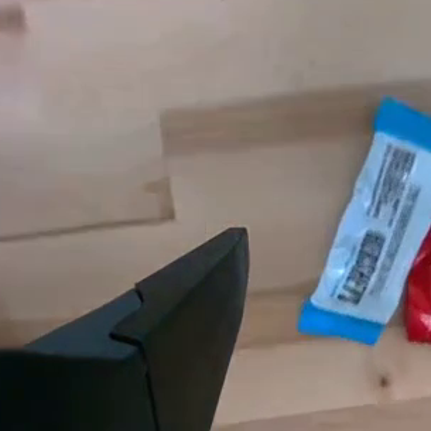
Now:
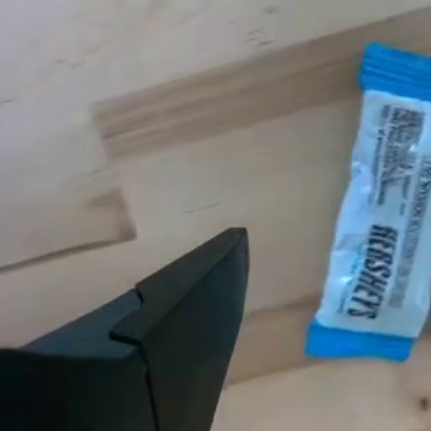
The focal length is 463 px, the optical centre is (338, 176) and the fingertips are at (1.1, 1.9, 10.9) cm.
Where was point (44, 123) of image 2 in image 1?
[117, 120]
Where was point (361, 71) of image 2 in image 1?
[375, 116]
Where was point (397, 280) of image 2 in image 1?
[379, 275]
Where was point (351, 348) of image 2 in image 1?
[333, 328]
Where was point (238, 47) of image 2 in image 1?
[282, 83]
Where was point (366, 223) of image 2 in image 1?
[362, 230]
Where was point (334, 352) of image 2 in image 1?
[320, 331]
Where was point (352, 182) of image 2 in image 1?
[354, 198]
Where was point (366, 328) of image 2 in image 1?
[349, 312]
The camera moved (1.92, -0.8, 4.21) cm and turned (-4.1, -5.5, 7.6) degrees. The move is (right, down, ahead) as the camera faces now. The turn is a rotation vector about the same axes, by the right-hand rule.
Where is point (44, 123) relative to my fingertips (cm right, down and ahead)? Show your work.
Same point in image 1: (117, 120)
Lens distortion: small
Without the rotation = (117, 120) rotated by (4.1, 5.5, -7.6) degrees = (160, 115)
Parallax in x = 160 - 44 = 116 px
Pixels from centre = 160 - 338 = -178 px
Depth = (focal length * move right - pixels from centre * move ahead) / parallax = (463 * 1.92 - (-178) * 4.21) / 116 = (888.96 - (-749.38)) / 116 = 1638.34 / 116 = 14.1 cm
Right of the camera = (x - centre x) * depth / focal length = (44 - 338) * 14.1 / 463 = -9.0 cm
Down from the camera = (y - centre y) * depth / focal length = (123 - 176) * 14.1 / 463 = -1.6 cm
From the fingertips = (right, down, depth) - fingertips = (-9.0, -1.6, 14.1) - (1.1, 1.9, 10.9) = (-10.1, -3.5, 3.2) cm
Between the fingers? no
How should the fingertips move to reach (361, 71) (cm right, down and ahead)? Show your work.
Same point in image 1: (375, 116)
Lens distortion: small
Without the rotation = (375, 116) rotated by (4.1, 5.5, -7.6) degrees = (410, 74)
Parallax in x = 410 - 361 = 49 px
Pixels from centre = 410 - 338 = 72 px
Depth = (focal length * move right - pixels from centre * move ahead) / parallax = (463 * 1.92 - 72 * 4.21) / 49 = (888.96 - 303.12) / 49 = 585.84 / 49 = 12.0 cm
Right of the camera = (x - centre x) * depth / focal length = (361 - 338) * 12.0 / 463 = 0.6 cm
Down from the camera = (y - centre y) * depth / focal length = (71 - 176) * 12.0 / 463 = -2.7 cm
From the fingertips = (right, down, depth) - fingertips = (0.6, -2.7, 12.0) - (1.1, 1.9, 10.9) = (-0.5, -4.6, 1.1) cm
Between the fingers? no
